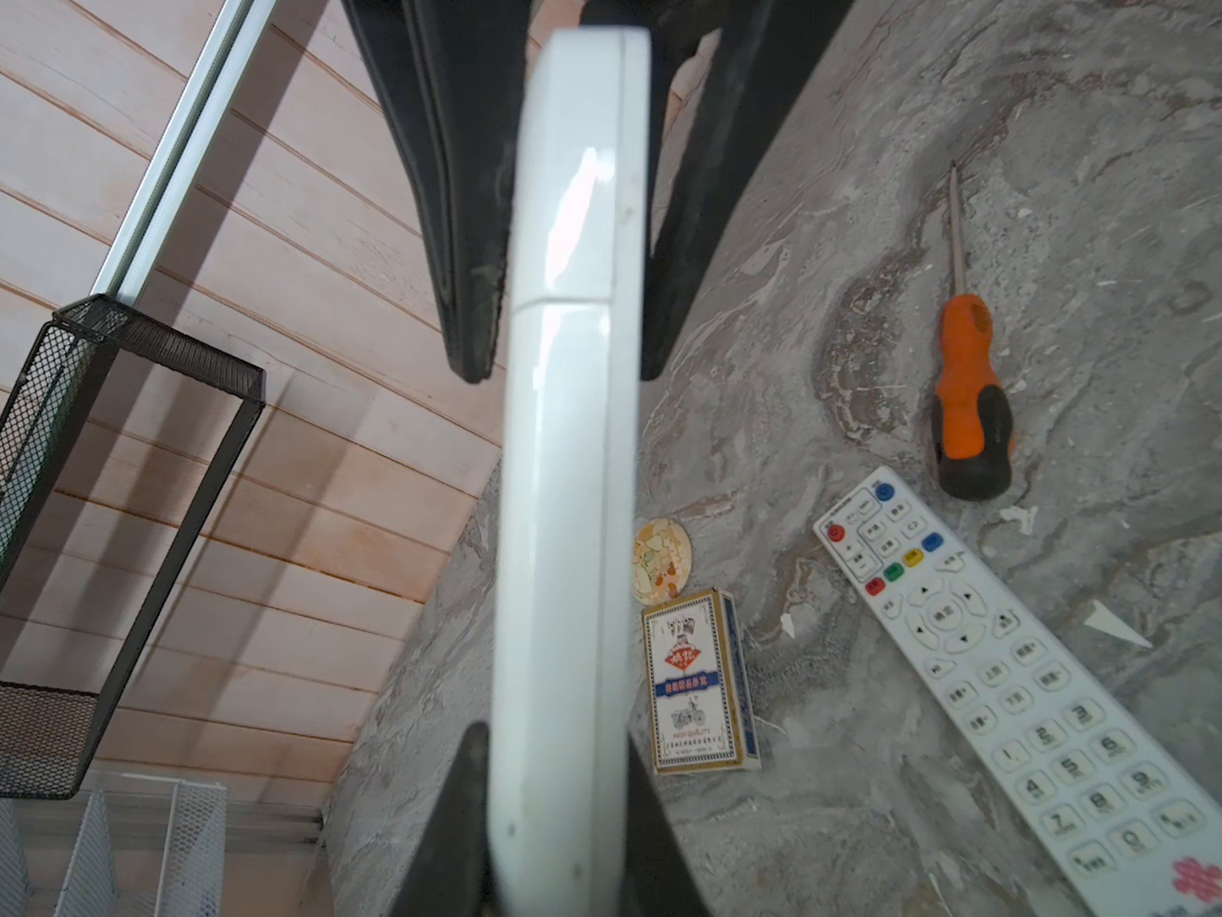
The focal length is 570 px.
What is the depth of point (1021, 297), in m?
0.286
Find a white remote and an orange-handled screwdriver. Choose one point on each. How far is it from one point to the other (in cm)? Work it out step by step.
White remote: pixel (1154, 855), depth: about 17.8 cm
Orange-handled screwdriver: pixel (968, 403), depth: about 25.9 cm
Offset across the image: about 13.5 cm
Depth offset = 25.9 - 17.8 = 8.1 cm
Straight-line distance = sqrt(offset across the image^2 + depth offset^2) = sqrt(13.5^2 + 8.1^2) = 15.7 cm
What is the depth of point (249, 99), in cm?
49.5
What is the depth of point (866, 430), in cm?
32.3
